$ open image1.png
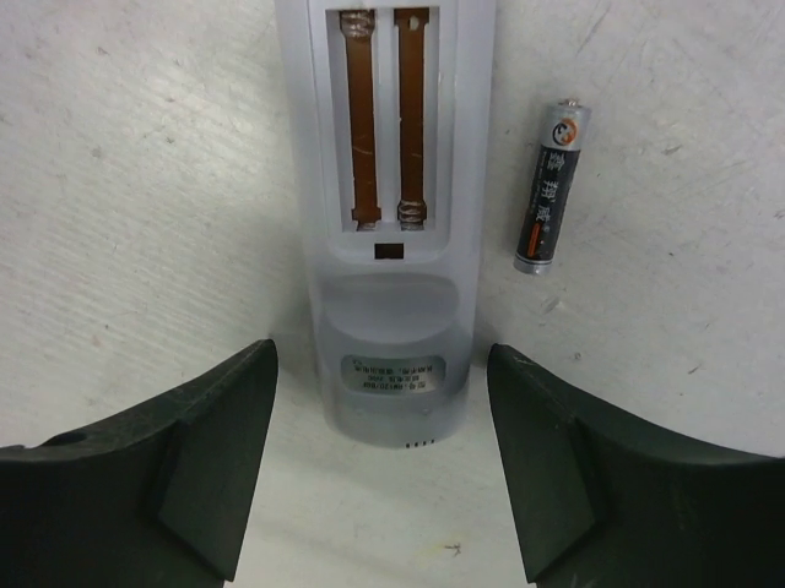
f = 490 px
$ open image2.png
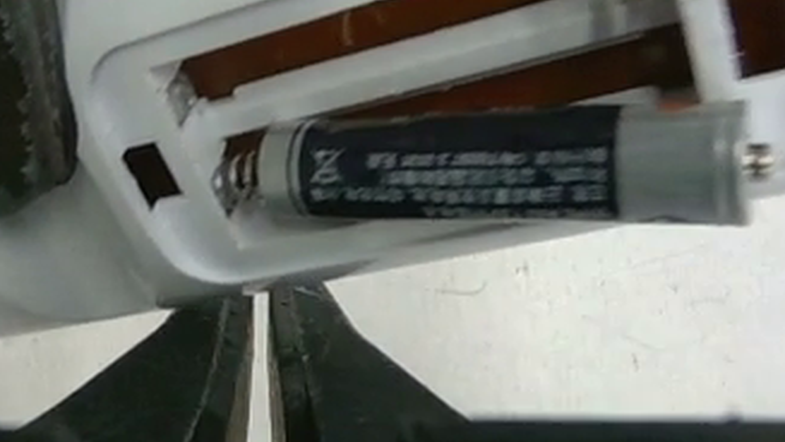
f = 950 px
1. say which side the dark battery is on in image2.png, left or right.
right
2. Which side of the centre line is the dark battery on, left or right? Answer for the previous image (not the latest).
right
